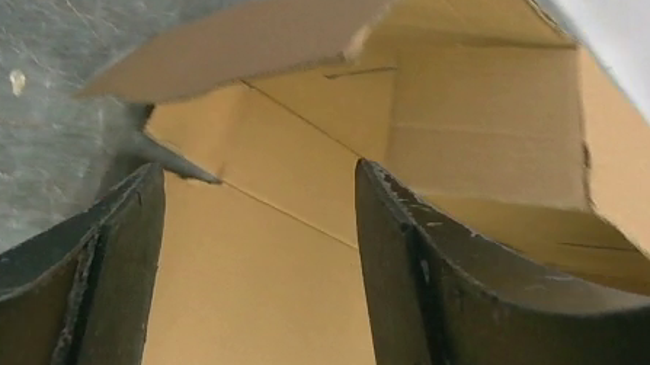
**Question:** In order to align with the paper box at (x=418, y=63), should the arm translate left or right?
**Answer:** right

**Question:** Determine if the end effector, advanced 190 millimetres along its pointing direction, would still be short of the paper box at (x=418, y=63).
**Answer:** no

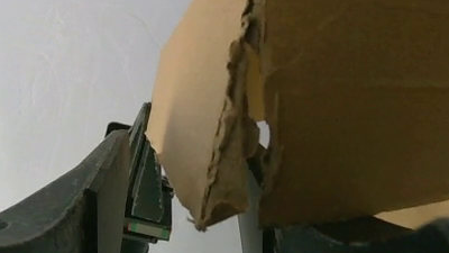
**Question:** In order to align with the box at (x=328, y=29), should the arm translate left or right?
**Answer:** right

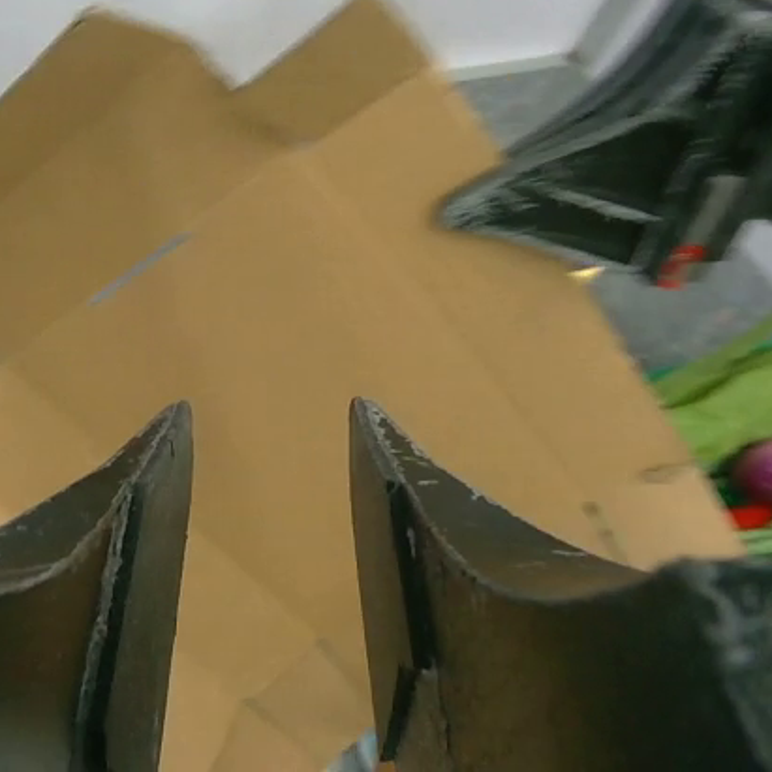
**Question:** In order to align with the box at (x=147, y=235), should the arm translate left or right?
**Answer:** left

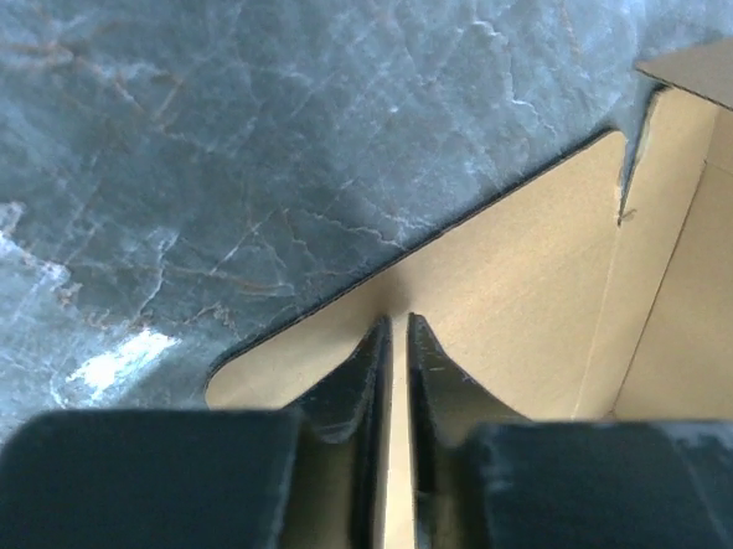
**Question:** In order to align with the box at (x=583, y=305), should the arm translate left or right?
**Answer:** right

